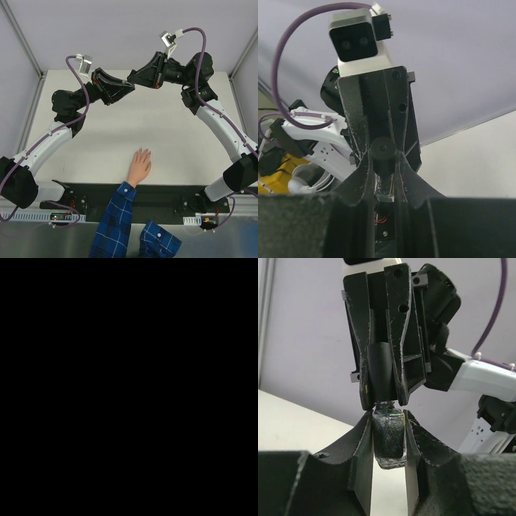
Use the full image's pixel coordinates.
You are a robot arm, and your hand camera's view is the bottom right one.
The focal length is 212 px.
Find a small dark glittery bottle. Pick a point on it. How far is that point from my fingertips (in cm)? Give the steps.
Where the fingertips would meet: pixel (389, 414), depth ≈ 14.9 cm
Small dark glittery bottle: pixel (389, 444), depth ≈ 12.0 cm
Ahead = object depth - fingertip depth = 12.0 - 14.9 = -2.9 cm
Right of the fingertips ≈ 0.0 cm
Down from the fingertips ≈ 1.3 cm
Distance = √(ahead² + right² + down²) = √((-2.9)² + 0.0² + 1.3²) = 3.2 cm
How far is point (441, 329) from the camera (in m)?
0.28
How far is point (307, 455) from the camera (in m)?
0.04
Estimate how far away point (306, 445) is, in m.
0.66
